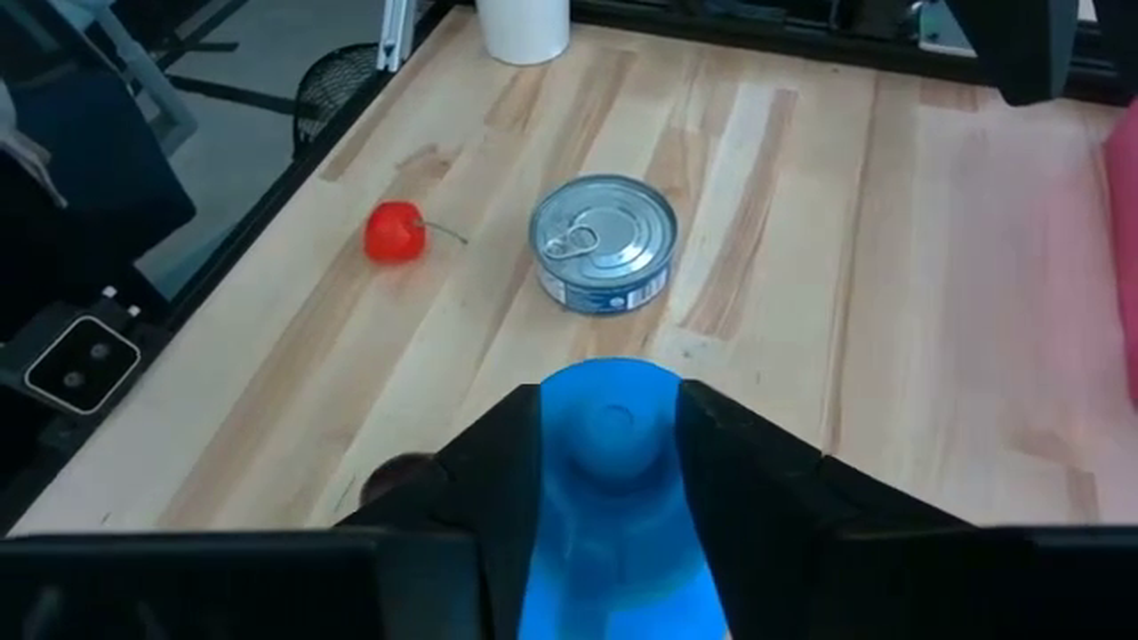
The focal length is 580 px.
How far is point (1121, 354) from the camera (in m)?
0.307
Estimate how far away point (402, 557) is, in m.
0.039
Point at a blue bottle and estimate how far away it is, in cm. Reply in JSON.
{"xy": [623, 585], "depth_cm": 10.0}
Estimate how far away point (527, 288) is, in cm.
35.3
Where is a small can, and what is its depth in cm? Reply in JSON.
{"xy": [601, 223], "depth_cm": 33.9}
